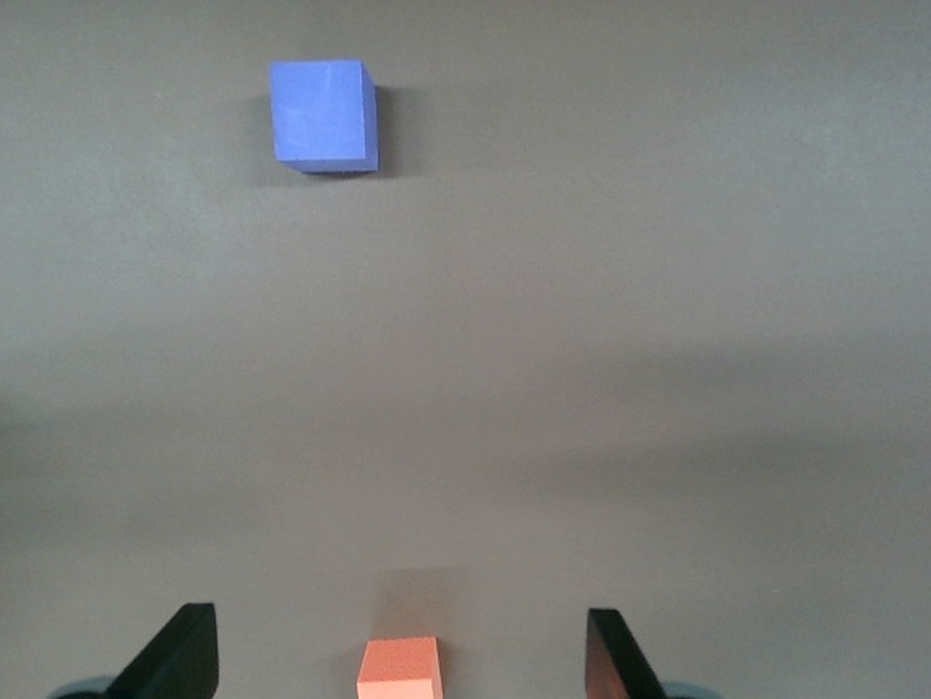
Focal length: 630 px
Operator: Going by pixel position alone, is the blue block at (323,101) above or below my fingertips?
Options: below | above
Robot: above
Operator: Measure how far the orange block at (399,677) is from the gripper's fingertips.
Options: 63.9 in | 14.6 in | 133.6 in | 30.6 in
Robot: 14.6 in
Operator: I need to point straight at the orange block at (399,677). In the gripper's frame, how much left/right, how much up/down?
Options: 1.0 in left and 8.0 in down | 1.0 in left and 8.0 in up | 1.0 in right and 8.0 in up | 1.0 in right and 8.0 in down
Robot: 1.0 in left and 8.0 in down
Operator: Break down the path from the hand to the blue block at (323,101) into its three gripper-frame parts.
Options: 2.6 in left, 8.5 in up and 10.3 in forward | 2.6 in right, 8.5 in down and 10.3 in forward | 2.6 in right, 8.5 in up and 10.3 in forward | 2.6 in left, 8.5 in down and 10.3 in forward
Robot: 2.6 in left, 8.5 in up and 10.3 in forward
